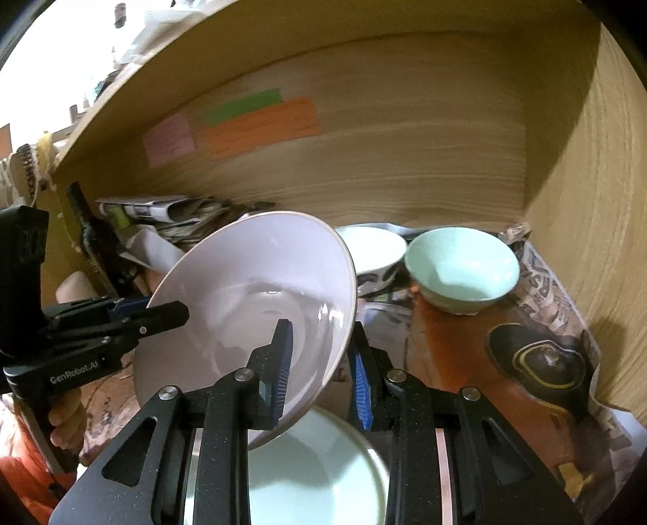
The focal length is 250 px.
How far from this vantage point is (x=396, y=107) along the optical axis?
0.907 feet

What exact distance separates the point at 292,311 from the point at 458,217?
313 millimetres

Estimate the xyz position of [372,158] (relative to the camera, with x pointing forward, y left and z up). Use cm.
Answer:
(33.1, -8.1, 15.8)

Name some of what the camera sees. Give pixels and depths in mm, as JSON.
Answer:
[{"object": "white bowl", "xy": [251, 299], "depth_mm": 188}, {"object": "patterned bowl", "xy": [373, 250], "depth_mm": 360}, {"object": "pale plate", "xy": [319, 468], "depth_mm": 139}, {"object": "green bowl", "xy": [461, 268], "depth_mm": 298}]

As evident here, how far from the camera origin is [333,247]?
0.444 feet

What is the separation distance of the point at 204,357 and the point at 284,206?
307 millimetres

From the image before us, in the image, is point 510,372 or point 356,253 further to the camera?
point 356,253

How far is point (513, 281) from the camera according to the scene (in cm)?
20.5

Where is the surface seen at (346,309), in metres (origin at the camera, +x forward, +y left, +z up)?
(0.106, -0.013, -0.018)

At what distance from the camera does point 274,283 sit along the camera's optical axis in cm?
18.3

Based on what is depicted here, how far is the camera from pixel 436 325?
248 millimetres

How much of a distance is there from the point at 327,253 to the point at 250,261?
0.073 m

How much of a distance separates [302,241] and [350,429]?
13.6 cm

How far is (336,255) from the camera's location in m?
0.133

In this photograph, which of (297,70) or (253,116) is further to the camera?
(253,116)

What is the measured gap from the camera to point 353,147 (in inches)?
12.95

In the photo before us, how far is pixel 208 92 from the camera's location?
313 millimetres

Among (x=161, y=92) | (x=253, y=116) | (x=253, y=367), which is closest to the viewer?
(x=253, y=367)
